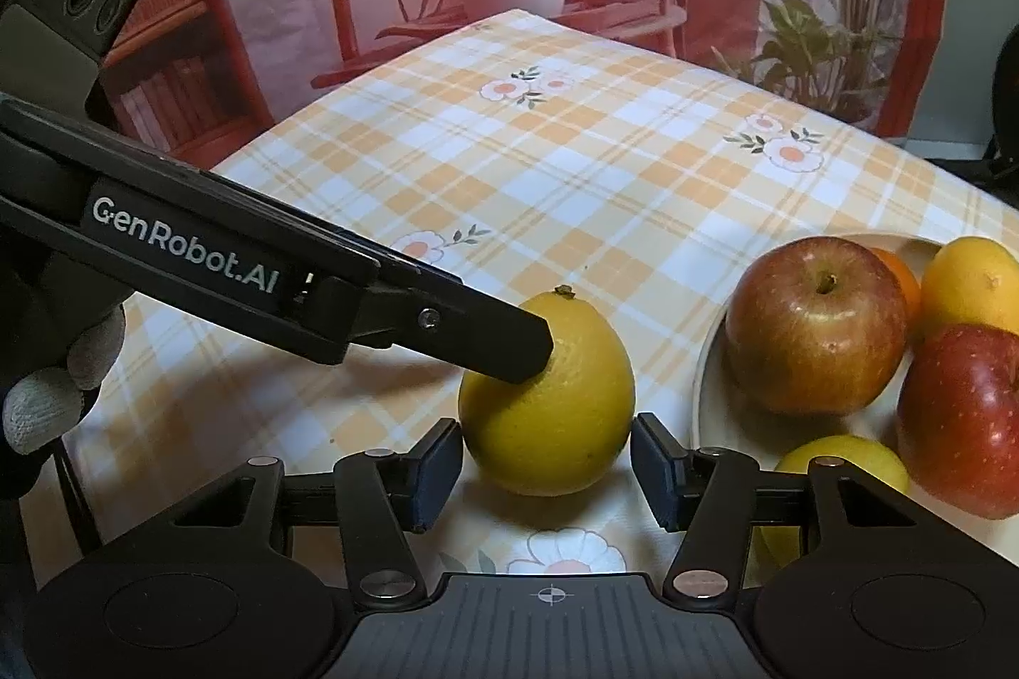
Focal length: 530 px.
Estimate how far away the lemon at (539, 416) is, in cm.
14.1
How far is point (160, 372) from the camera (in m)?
0.232
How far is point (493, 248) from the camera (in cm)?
26.4
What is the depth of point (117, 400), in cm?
22.2
